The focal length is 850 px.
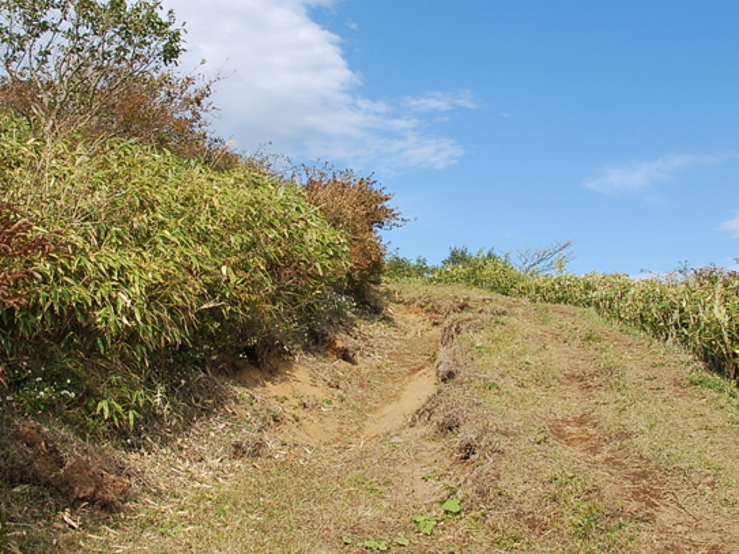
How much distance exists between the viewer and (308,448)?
647 cm

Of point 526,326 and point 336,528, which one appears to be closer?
point 336,528

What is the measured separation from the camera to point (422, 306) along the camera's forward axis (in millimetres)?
11725

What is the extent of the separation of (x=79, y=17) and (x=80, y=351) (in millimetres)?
10212

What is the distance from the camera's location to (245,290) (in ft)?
22.7

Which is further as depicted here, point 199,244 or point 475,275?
point 475,275

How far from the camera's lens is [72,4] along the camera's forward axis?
556 inches

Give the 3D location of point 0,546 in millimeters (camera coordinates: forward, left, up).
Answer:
(4059, 1722, -1253)

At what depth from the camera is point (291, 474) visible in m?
5.82

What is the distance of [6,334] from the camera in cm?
516

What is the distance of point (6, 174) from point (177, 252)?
4.37 feet

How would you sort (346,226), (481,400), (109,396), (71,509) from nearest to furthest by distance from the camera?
(71,509) → (109,396) → (481,400) → (346,226)

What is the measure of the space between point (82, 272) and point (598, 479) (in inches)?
139

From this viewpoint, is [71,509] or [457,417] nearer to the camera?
[71,509]

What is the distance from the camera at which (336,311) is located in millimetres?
10013

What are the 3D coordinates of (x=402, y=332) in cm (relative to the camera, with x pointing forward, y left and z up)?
(1079, -41, -70)

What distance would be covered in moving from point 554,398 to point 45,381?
386cm

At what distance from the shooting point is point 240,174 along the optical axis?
9.47 metres

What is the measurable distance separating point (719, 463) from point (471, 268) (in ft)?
32.1

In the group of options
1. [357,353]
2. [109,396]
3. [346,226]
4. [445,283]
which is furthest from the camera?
[445,283]

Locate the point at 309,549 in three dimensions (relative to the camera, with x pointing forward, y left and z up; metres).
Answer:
(4.68, 0.32, -1.46)

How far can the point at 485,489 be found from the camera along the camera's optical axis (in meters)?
5.20

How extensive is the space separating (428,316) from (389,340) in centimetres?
126
